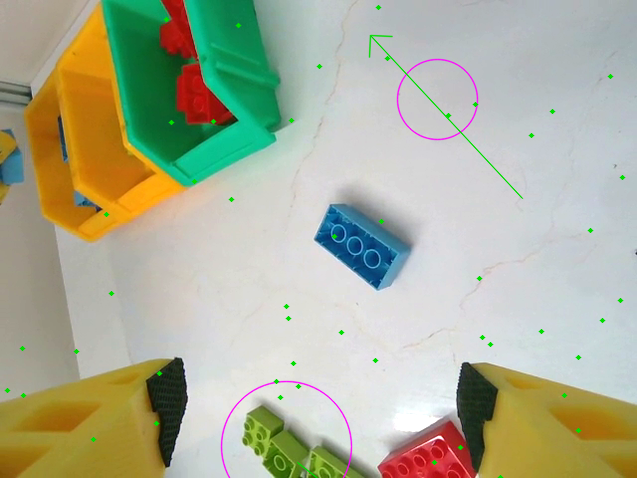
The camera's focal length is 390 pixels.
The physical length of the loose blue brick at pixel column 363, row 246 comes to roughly 0.067m.
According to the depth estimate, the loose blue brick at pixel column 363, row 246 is 0.269m from the camera.
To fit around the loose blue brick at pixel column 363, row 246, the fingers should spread 0.037m.
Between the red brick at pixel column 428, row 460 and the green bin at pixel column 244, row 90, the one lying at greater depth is the green bin.
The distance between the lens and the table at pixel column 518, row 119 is 0.223m.
